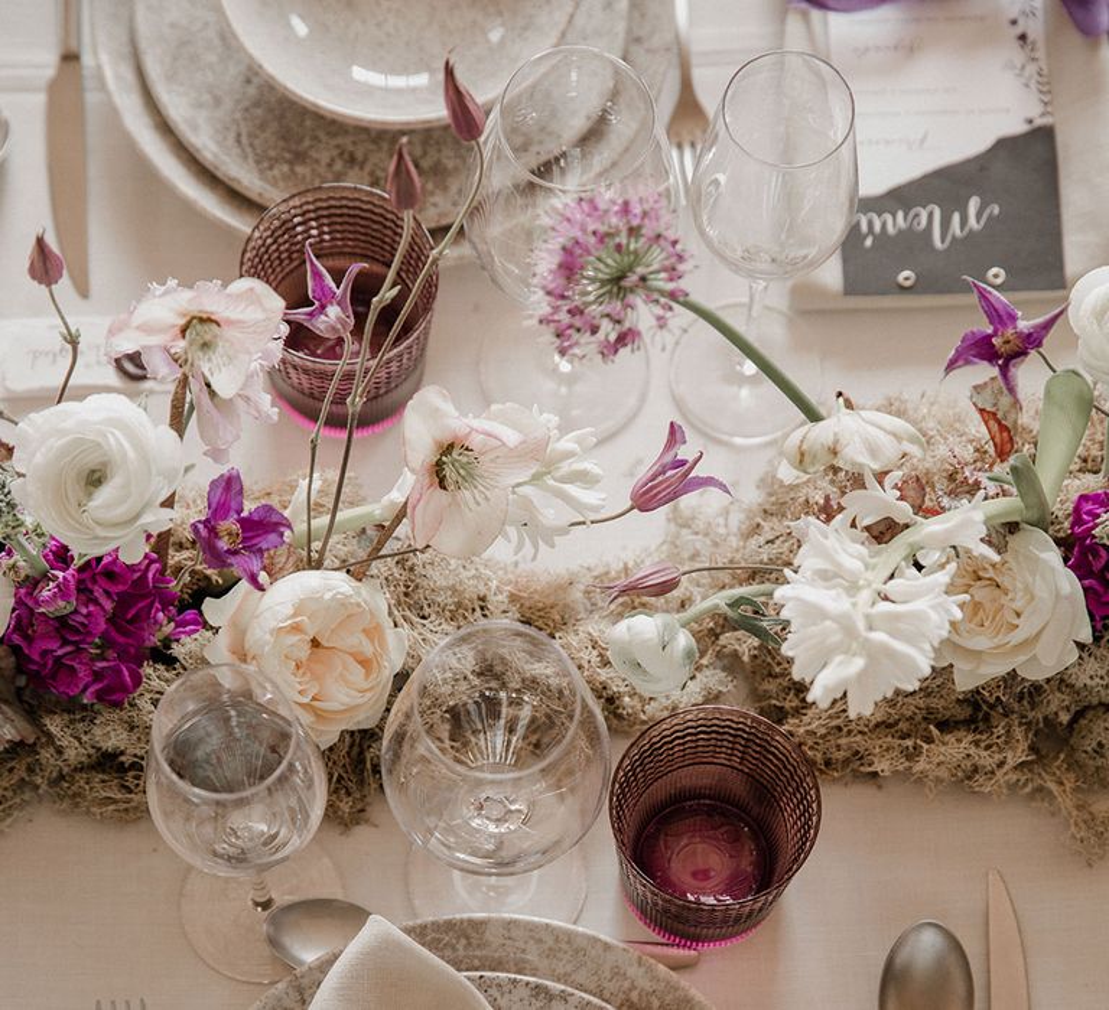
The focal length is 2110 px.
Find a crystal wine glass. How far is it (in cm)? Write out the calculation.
Position in the image: (522, 199)
Endpoints: (550, 410), (573, 46)
Span in the image = sqrt((573 - 550)**2 + (410 - 46)**2) = 365 px
Real span ~ 15.8 cm
Distance from the camera = focal length * real span / span in the image = 2110 * 15.8 / 365 = 91.3 cm
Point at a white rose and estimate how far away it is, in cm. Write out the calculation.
Position in the image: (314, 645)
Endpoints: (207, 600), (390, 684)
Span in the image = sqrt((390 - 207)**2 + (684 - 600)**2) = 201 px
Real span ~ 8.0 cm
Distance from the camera = focal length * real span / span in the image = 2110 * 8.0 / 201 = 84.0 cm
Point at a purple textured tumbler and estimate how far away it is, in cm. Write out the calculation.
Position in the image: (712, 821)
Endpoints: (683, 945), (738, 709)
Span in the image = sqrt((738 - 683)**2 + (945 - 709)**2) = 242 px
Real span ~ 10.5 cm
Distance from the camera = focal length * real span / span in the image = 2110 * 10.5 / 242 = 91.5 cm
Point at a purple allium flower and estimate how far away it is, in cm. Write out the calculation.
Position in the image: (608, 271)
Endpoints: (563, 357), (647, 194)
Span in the image = sqrt((647 - 563)**2 + (357 - 194)**2) = 183 px
Real span ~ 7.2 cm
Distance from the camera = focal length * real span / span in the image = 2110 * 7.2 / 183 = 83.0 cm
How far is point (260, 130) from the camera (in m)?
1.027
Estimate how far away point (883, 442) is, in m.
0.797
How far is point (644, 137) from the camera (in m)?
0.887
